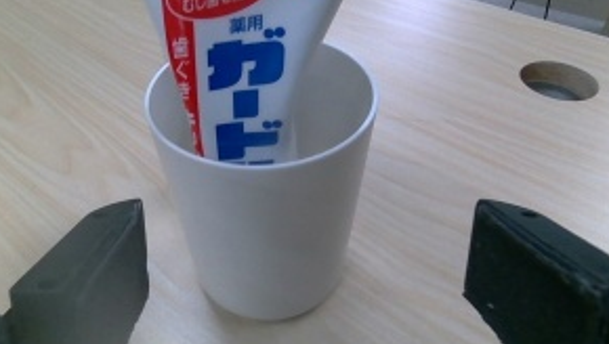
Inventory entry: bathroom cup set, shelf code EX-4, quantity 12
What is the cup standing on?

a light wooden table

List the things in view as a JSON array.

["white cup", "toothpaste tube", "wooden table", "gripper fingers"]

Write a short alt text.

A tube with blue Japanese lettering stands in a plain white cup between two dark gripper fingers.

Tell me which of the tube at 253,43 and the cup at 267,200 is more distant from the lens.

The cup is deeper.

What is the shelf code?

EX-4

